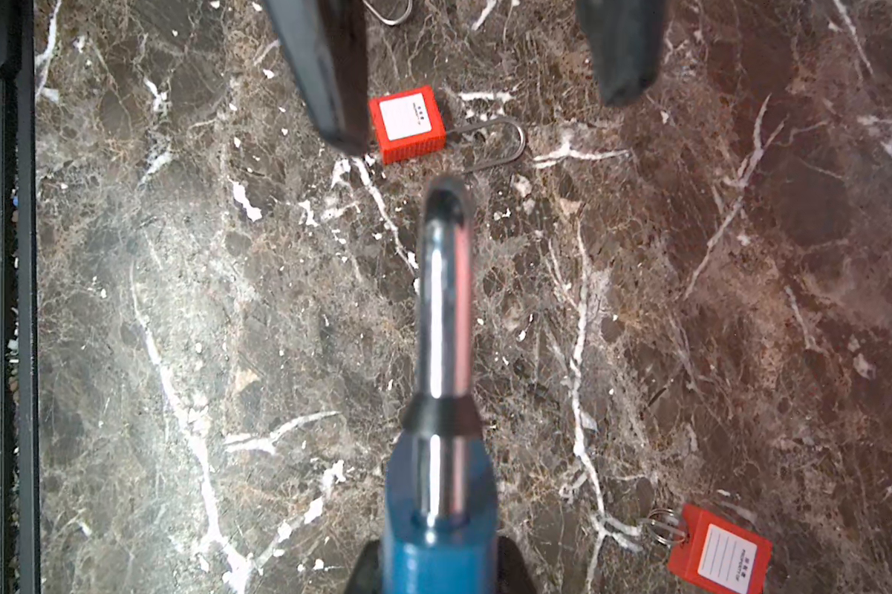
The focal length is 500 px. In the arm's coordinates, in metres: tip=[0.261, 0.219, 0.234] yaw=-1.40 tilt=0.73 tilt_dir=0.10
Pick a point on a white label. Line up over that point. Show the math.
White label: pixel (728, 557)
Going straight down, the gripper lands at: (426, 565)
Error right in the picture ~ 0.188 m
Error up in the picture ~ -0.048 m
Picture right, in the arm's axes = (cos(yaw), sin(yaw)) = (cos(-1.40), sin(-1.40)) = (0.170, -0.985)
Picture up, in the arm's axes = (-sin(yaw), cos(yaw)) = (0.985, 0.170)
Move = error right * picture right + error up * picture up = 0.188 * (0.170, -0.985) + (-0.048) * (0.985, 0.170) = (-0.015, -0.193) m
Goal = tip + move = (0.261, 0.219) + (-0.015, -0.193) = (0.246, 0.026) m
Distance to move = sqrt((-0.015)**2 + (-0.193)**2) = 0.194 m
Lined up before the move (within 0.02 m)? 0.194 >= 0.02, so no
